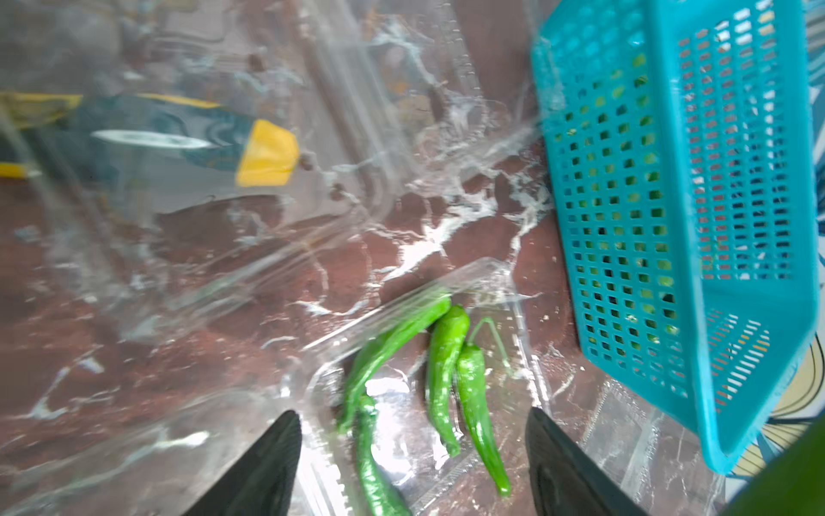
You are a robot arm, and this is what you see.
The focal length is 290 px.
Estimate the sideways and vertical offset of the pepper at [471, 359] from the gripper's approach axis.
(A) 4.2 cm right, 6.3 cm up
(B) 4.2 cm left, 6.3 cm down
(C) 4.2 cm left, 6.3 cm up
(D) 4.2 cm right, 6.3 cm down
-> D
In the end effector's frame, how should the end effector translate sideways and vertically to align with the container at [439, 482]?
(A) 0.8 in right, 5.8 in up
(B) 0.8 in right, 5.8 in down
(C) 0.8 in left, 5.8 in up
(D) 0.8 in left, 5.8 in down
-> B
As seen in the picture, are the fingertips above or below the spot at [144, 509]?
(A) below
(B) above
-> B
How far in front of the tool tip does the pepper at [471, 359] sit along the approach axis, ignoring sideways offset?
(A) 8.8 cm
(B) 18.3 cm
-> A
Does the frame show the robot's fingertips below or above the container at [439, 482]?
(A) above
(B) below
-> A
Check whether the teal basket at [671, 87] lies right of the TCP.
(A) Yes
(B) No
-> A
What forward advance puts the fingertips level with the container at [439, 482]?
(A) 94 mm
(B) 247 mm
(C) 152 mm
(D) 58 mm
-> D
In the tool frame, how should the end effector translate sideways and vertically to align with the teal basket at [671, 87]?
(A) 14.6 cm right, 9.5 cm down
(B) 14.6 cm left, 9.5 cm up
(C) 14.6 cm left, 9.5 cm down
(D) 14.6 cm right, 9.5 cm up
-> D
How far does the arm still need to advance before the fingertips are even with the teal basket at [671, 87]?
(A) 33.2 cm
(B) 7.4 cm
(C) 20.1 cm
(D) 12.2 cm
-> D
